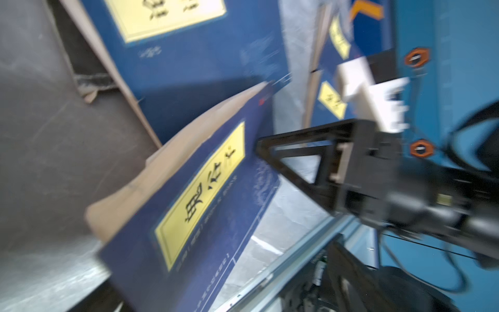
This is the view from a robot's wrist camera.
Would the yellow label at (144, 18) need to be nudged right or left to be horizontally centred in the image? right
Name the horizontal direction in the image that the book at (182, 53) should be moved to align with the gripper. right
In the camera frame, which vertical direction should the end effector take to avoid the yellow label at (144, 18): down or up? down
